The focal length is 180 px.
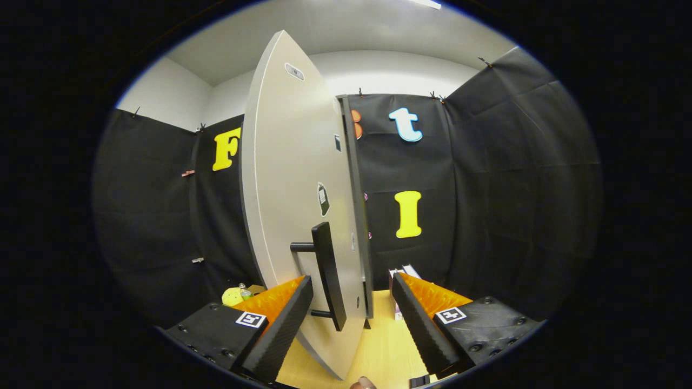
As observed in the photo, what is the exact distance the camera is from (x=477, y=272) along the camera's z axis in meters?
0.749

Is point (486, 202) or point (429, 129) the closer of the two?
point (486, 202)

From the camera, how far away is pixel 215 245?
0.839 metres

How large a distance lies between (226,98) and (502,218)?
2.119 metres

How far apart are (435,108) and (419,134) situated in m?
0.304

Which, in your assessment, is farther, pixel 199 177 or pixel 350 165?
pixel 199 177

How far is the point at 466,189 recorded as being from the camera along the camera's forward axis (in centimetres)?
87.3

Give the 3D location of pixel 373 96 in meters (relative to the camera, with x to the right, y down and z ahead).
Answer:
(0.148, -0.773, 0.948)

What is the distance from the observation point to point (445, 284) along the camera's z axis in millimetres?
959

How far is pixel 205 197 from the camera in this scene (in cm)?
84.8

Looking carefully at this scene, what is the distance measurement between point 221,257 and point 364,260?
3.130 ft

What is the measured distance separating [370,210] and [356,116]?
0.637 meters

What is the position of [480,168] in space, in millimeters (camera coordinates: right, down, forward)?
(703, -202, 751)

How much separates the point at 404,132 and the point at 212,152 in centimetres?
123.6

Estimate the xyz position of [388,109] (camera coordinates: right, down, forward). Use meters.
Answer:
(0.237, -0.658, 0.947)

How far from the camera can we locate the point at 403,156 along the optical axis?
3.116 ft

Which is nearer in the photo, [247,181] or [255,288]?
[247,181]

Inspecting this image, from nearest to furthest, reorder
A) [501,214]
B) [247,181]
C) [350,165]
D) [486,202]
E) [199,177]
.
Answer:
[247,181]
[350,165]
[501,214]
[486,202]
[199,177]

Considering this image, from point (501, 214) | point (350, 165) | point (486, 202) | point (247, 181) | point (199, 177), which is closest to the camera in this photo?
point (247, 181)

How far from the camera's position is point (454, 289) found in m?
0.876

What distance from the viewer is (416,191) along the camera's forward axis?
37.58 inches

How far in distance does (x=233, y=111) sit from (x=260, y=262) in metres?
1.402

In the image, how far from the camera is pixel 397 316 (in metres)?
0.533
